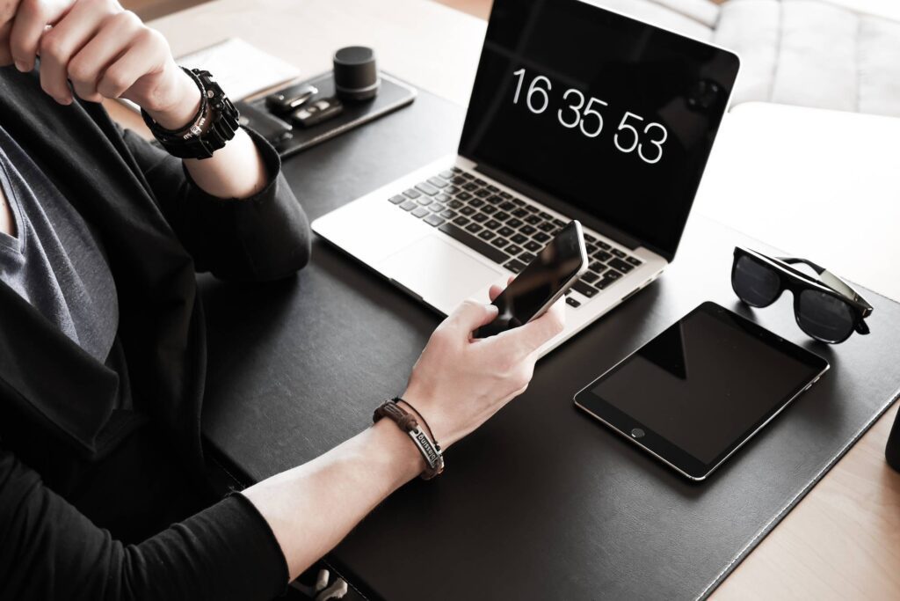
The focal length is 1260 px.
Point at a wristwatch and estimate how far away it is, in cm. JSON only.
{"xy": [202, 122], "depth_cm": 114.8}
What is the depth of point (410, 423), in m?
1.031
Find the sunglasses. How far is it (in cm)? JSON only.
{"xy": [809, 294], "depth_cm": 112.0}
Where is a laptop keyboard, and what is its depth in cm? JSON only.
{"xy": [504, 226], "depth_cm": 126.1}
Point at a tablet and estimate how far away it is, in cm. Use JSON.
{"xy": [700, 387], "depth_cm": 108.9}
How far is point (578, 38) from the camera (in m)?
1.234
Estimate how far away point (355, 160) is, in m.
1.414
